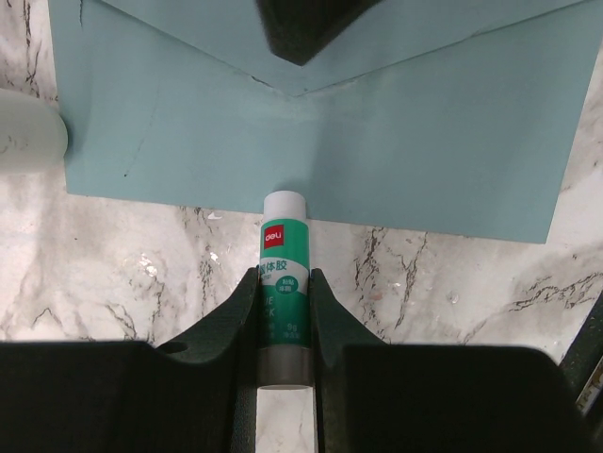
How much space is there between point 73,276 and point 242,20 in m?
0.149

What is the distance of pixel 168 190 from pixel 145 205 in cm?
1.4

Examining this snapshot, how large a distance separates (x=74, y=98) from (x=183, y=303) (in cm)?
10.7

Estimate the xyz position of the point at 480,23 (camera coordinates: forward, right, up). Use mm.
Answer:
(139, 67, 79)

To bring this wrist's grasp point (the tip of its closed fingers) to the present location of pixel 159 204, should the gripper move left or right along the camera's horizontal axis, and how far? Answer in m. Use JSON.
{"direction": "left", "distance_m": 0.062}

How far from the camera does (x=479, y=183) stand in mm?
153

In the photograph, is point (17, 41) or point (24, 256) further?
point (24, 256)

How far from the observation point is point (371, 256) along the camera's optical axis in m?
0.167

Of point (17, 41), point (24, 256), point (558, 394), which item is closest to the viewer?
point (558, 394)

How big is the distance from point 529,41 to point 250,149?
117 millimetres

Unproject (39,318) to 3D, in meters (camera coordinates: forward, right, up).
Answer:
(0.198, -0.144, -0.047)

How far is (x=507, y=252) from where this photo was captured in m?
0.159

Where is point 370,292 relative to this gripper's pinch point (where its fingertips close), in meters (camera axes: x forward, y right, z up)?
(0.022, 0.037, -0.009)

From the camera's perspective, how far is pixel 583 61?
13.8cm

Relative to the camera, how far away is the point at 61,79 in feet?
0.542

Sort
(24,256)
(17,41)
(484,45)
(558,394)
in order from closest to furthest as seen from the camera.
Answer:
(558,394) < (484,45) < (17,41) < (24,256)

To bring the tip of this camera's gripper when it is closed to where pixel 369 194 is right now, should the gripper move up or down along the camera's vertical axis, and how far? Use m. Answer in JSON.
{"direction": "up", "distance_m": 0.034}

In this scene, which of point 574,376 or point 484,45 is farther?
point 574,376

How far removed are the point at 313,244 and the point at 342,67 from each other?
76mm

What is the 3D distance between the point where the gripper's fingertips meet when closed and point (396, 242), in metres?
0.051

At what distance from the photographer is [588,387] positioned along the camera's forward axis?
0.569 feet

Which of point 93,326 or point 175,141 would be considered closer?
point 175,141

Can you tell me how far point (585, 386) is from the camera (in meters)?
0.173

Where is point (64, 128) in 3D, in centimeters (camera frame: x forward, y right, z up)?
(16.1, -10.6, 4.5)

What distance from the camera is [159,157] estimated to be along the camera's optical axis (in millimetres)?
168

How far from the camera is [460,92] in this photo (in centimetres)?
14.5

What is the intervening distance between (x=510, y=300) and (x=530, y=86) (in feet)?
0.295
